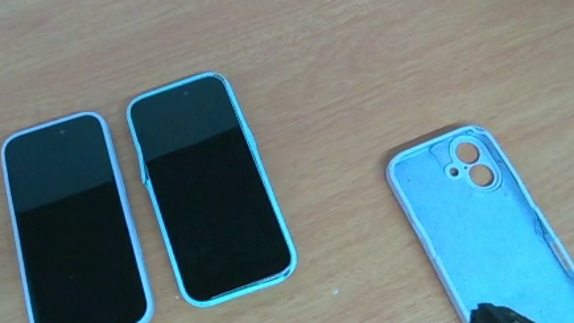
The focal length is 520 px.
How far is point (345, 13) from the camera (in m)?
0.393
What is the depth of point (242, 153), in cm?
34.8
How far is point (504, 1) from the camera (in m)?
0.390
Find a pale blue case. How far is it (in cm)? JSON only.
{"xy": [494, 249], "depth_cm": 32.7}
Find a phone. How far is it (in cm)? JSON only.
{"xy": [83, 272], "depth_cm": 32.4}
